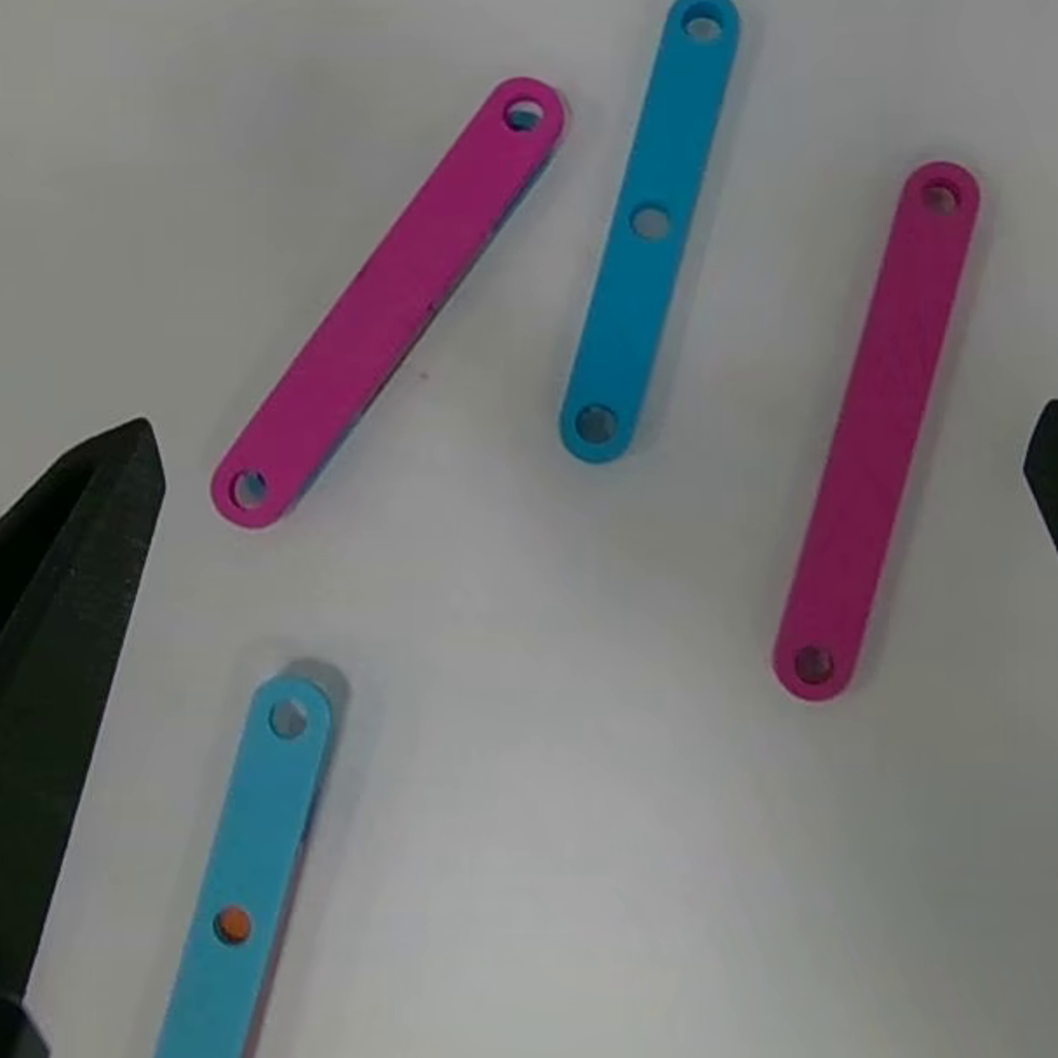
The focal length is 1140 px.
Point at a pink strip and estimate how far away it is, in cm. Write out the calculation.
Pixel: (937, 213)
Opposite edges: (803, 698), (951, 163)
Size in pixels = sqrt((951 - 803)**2 + (698 - 163)**2) = 555 px
Real size ~ 12.8 cm
Distance from the camera = focal length * real size / size in pixels = 1140 * 12.8 / 555 = 26.3 cm
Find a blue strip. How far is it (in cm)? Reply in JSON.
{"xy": [665, 169], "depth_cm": 27.1}
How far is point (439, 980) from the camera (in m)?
0.267
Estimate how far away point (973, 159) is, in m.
0.269
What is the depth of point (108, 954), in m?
0.279
